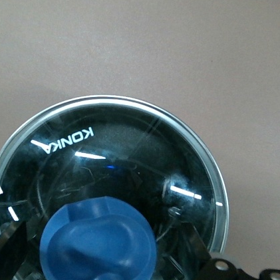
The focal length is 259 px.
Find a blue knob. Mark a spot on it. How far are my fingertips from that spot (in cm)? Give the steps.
Where the fingertips would meet: pixel (103, 226), depth ≈ 16.4 cm
Blue knob: pixel (98, 243), depth ≈ 13.2 cm
Ahead = object depth − fingertip depth = 13.2 − 16.4 = -3.2 cm
Right of the fingertips ≈ -0.1 cm
Down from the fingertips ≈ -0.4 cm
Total distance = √(ahead² + right² + down²) = √((-3.2)² + (-0.1)² + (-0.4)²) = 3.2 cm
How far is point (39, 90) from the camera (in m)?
0.265
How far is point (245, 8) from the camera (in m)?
0.258
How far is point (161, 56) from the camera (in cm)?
26.1
